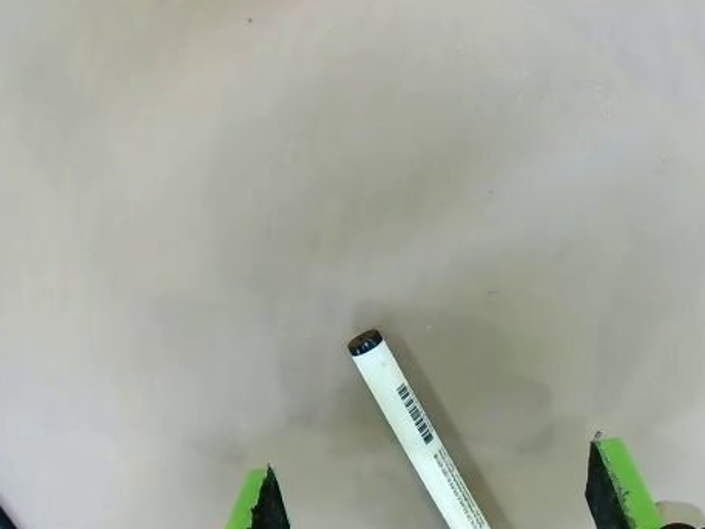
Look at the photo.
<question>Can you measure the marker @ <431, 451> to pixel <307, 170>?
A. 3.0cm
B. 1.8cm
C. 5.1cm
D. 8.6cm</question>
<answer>D. 8.6cm</answer>
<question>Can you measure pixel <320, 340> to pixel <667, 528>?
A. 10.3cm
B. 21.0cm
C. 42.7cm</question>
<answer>A. 10.3cm</answer>
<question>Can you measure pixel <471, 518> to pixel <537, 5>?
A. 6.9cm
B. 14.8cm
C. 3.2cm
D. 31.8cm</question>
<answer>B. 14.8cm</answer>
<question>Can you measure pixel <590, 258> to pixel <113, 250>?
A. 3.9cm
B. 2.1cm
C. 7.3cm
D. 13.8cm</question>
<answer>D. 13.8cm</answer>
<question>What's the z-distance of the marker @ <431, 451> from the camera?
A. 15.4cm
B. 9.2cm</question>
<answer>A. 15.4cm</answer>
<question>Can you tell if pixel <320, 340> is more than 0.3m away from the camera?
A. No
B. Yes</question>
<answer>A. No</answer>
